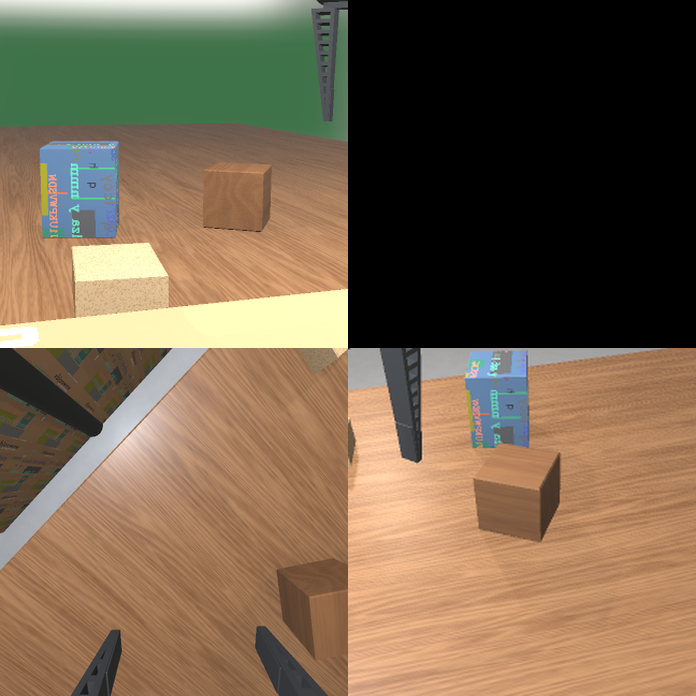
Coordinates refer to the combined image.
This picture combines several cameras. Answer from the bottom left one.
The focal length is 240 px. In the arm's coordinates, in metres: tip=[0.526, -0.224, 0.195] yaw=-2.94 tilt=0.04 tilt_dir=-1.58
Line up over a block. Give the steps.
Block: pixel (332, 608)
Going straight down, the gripper lands at: (178, 566)
Error right in the image ≈ 0.127 m
Error up in the image ≈ -0.016 m
Image right, in the arm's axes = (cos(yaw), sin(yaw)) = (cos(-2.94), sin(-2.94)) = (-0.980, -0.200)
Image up, in the arm's axes = (-sin(yaw), cos(yaw)) = (0.200, -0.980)
Move = error right × image right + error up × image up = 0.127 × (-0.980, -0.200) + (-0.016) × (0.200, -0.980) = (-0.128, -0.010) m
Goal = tip + move = (0.526, -0.224) + (-0.128, -0.010) = (0.398, -0.234) m
Distance to move = √((-0.128)² + (-0.010)²) = 0.128 m
Already lined up (within 0.02 m)? 0.128 ≥ 0.02, so no
